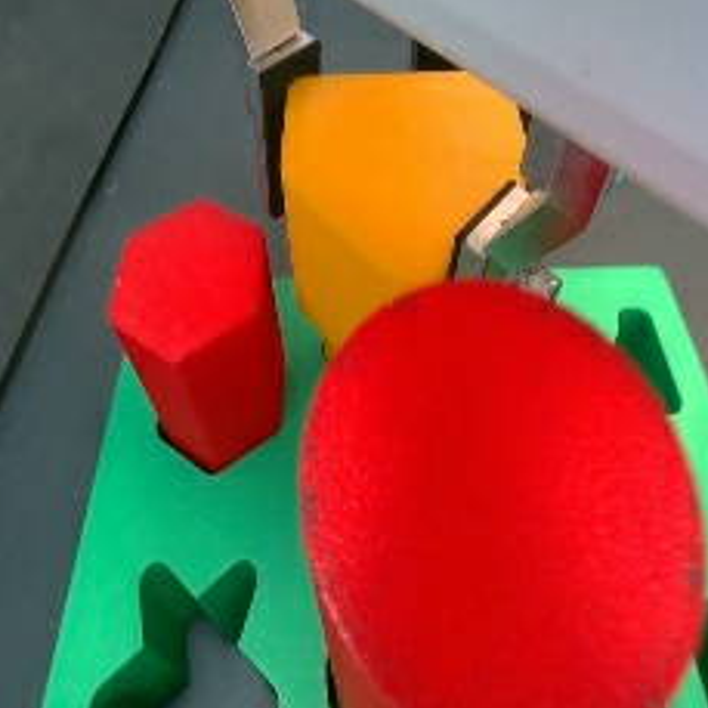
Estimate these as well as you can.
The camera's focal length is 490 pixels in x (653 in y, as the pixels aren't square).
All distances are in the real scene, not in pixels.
How far from point 468,326 is point 78,338? Reply in plain English. About 0.255 m apart.
Measure point 208,285 to point 32,255, straight line. Reply in plain English. Around 0.193 m, point to point.
how about point 391,143, is it farther than 0.08 m from the camera
(Y/N) Y.
Point 208,285 is how far from the camera? Reply in plain English. Its depth is about 0.145 m.
point 35,54 further than 0.5 m from cam
(Y/N) N.
Is point 468,326 more in the foreground than point 32,255? (Y/N) Y.
